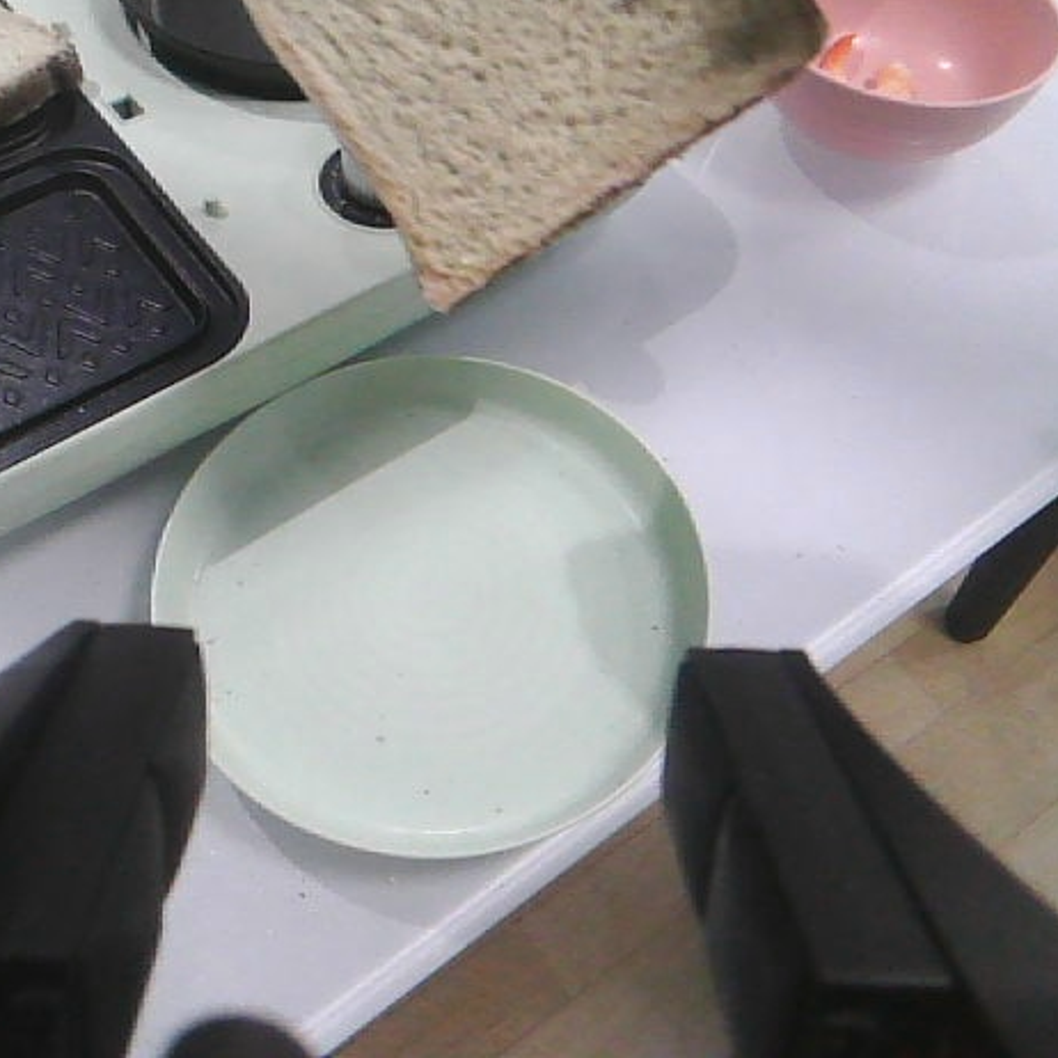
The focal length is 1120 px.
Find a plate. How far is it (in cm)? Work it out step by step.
Pixel: (431, 566)
Edge pixels: (340, 369), (535, 838)
Apparent span = sqrt((535 - 340)^2 + (838 - 369)^2) = 508 px
True span ≈ 18.0 cm
Depth = focal length * true span / apparent span = 1120 * 18.0 / 508 = 39.7 cm
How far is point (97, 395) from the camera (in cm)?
36.5
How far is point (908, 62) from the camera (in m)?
0.539
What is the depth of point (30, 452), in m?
0.350
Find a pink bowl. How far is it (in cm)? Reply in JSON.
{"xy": [976, 28], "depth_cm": 52.4}
